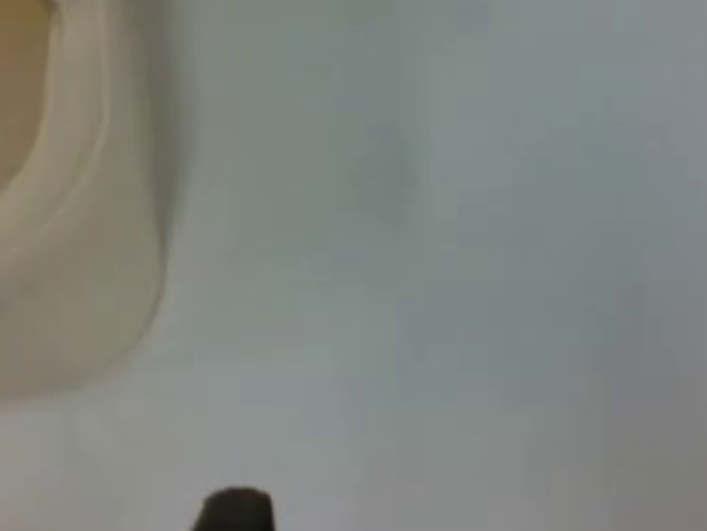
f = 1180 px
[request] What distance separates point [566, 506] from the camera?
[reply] 45.3 centimeters.
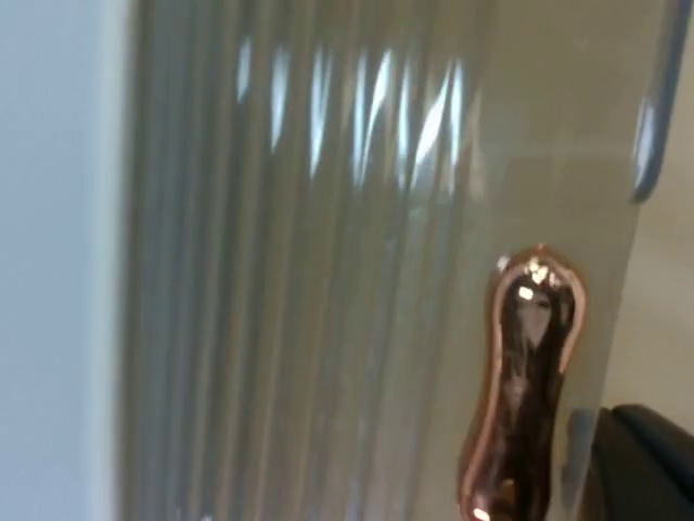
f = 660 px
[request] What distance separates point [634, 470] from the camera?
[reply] 9.3 centimeters.
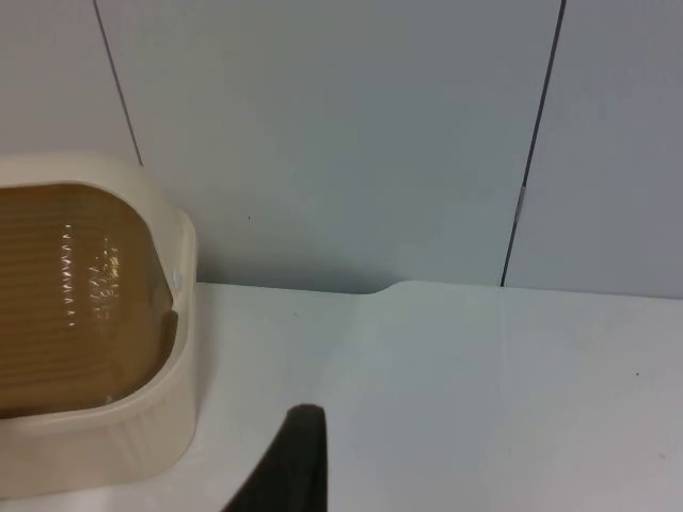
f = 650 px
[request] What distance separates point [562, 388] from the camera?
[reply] 65.3 centimeters.
